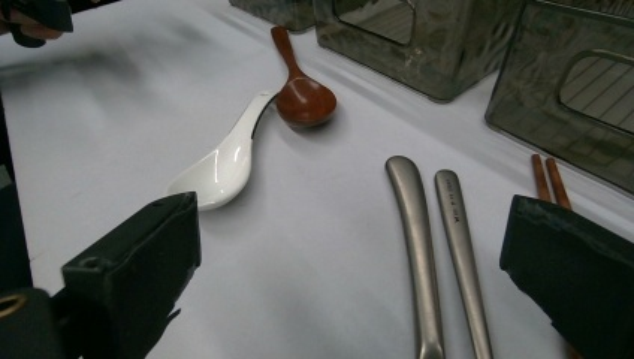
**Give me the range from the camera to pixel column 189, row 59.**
Around 32 cm

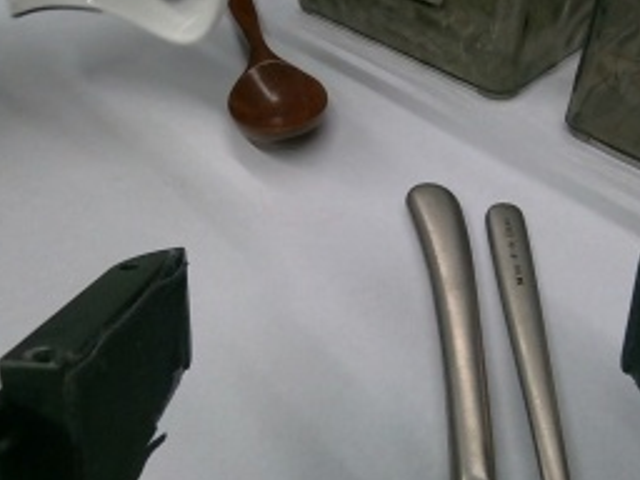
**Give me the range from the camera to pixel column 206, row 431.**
Around 15 cm

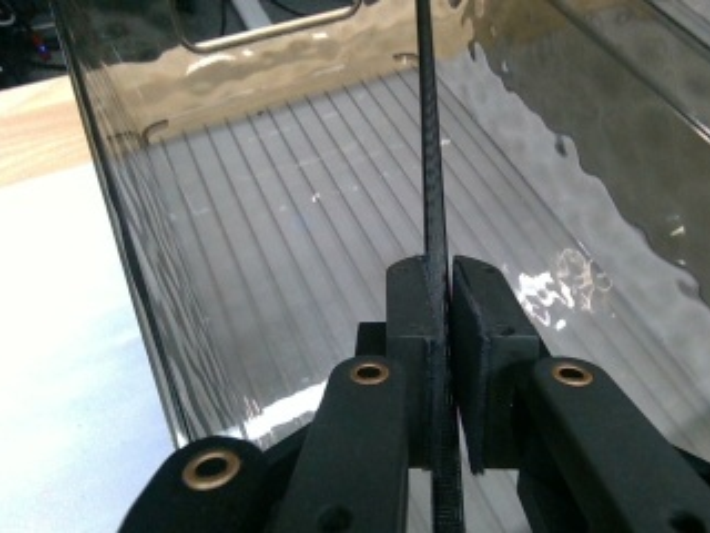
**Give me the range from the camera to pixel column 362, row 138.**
Around 23 cm

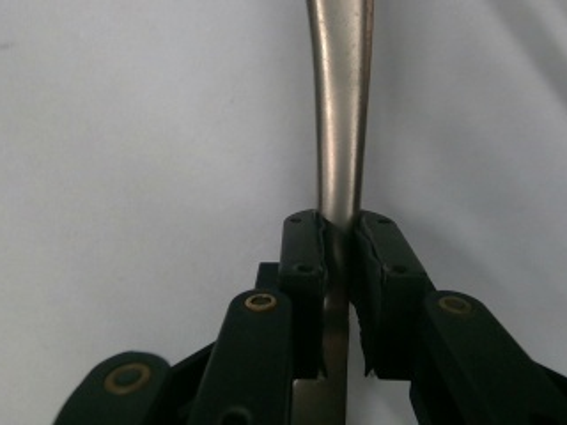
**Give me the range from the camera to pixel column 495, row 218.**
Around 12 cm

